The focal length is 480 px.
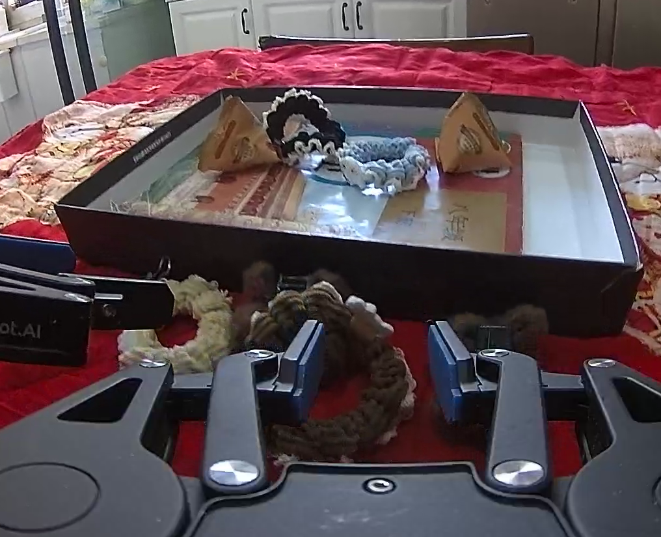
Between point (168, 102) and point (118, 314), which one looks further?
point (168, 102)

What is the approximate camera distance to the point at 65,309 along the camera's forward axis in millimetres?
119

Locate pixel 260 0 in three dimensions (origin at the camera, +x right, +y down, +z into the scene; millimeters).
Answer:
(-311, -1087, 1765)

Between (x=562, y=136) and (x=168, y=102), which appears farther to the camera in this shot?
(x=168, y=102)

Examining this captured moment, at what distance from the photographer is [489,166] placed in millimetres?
311

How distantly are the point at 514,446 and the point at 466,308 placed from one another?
145mm

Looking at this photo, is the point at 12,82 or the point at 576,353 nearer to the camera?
the point at 576,353

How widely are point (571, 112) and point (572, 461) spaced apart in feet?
0.951

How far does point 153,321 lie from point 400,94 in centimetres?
28.0

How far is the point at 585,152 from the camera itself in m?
0.296

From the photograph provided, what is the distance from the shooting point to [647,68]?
0.488 m

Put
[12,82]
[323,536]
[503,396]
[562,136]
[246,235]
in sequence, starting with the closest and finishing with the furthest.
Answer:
[323,536] < [503,396] < [246,235] < [562,136] < [12,82]

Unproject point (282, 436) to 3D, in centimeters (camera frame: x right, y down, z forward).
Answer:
(-1.7, 5.8, 16.0)

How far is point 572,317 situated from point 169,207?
0.840 ft

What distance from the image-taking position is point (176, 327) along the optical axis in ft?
0.744

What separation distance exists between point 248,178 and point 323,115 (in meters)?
0.077

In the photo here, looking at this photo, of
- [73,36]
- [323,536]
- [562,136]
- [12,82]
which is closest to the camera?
[323,536]

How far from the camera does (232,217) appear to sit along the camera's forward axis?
0.988 ft

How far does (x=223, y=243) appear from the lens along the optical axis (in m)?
0.227

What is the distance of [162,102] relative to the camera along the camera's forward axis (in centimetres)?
53.6

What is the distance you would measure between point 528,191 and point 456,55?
1.111 feet

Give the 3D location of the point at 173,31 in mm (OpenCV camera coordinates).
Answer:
(-762, -1079, 1993)

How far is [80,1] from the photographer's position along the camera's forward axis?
5.203 feet
